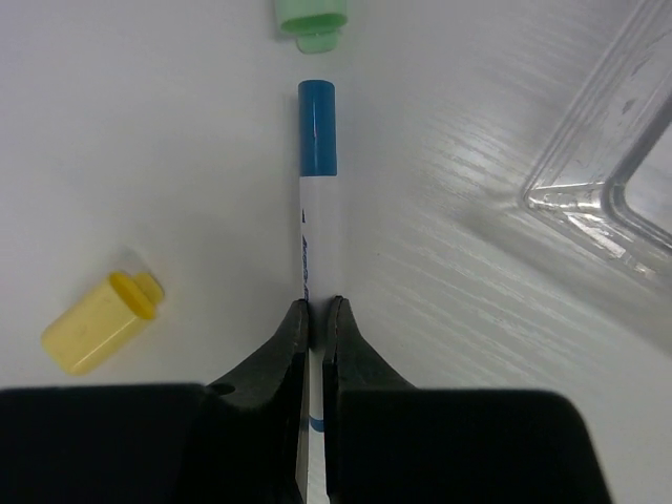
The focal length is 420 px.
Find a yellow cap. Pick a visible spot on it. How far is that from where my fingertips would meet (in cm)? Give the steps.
Where the fingertips would meet: pixel (323, 308), depth ~ 14.9 cm
Yellow cap: pixel (99, 319), depth ~ 15.1 cm
Ahead = object depth - fingertip depth = 15.1 - 14.9 = 0.2 cm
Right of the fingertips ~ -8.2 cm
Down from the fingertips ~ 0.5 cm
Distance = sqrt(ahead**2 + right**2 + down**2) = sqrt(0.2**2 + (-8.2)**2 + 0.5**2) = 8.2 cm
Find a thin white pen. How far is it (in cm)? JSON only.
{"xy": [318, 215], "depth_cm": 13.5}
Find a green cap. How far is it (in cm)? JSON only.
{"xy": [310, 16], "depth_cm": 13.4}
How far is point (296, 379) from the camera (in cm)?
7.9
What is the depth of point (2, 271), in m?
0.167
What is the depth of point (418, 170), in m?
0.151
